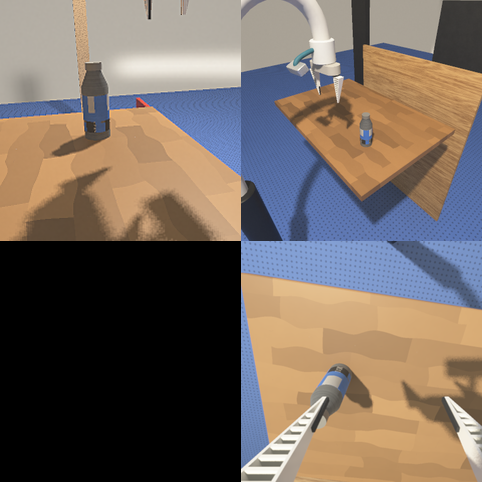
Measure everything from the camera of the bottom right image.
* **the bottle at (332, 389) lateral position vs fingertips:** Left: 84 millimeters.
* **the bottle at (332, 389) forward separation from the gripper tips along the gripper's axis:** 111 millimeters.
